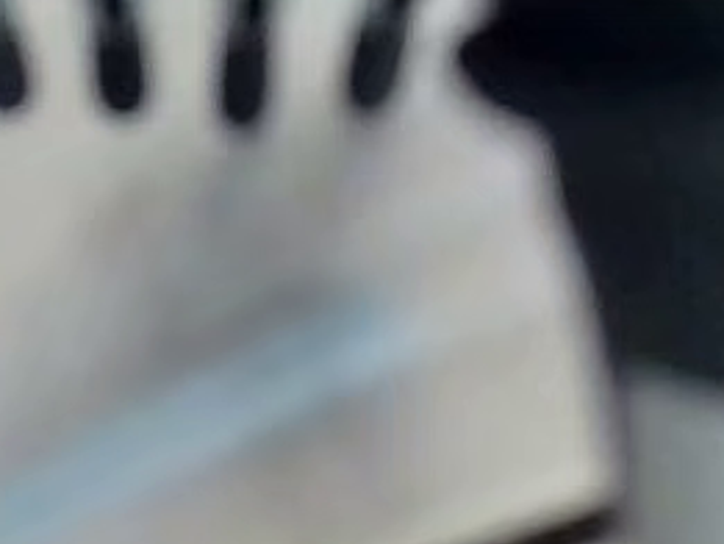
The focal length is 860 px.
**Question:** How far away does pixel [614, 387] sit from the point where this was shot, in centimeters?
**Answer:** 8.5

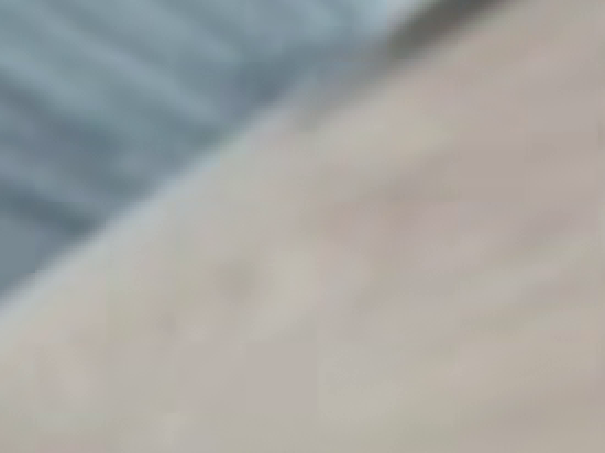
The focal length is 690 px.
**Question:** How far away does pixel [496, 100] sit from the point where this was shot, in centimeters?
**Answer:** 12.5

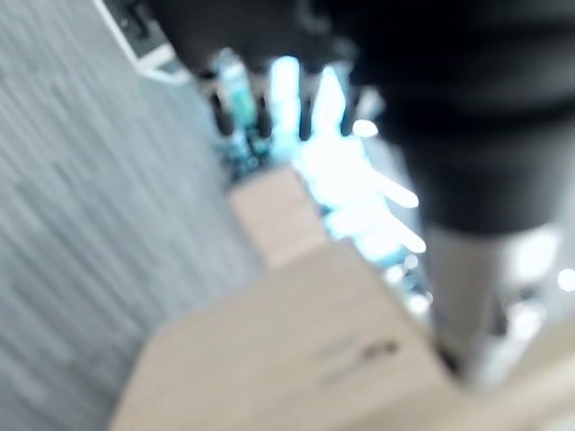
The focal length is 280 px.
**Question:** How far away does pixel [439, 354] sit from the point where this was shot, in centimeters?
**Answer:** 18.1

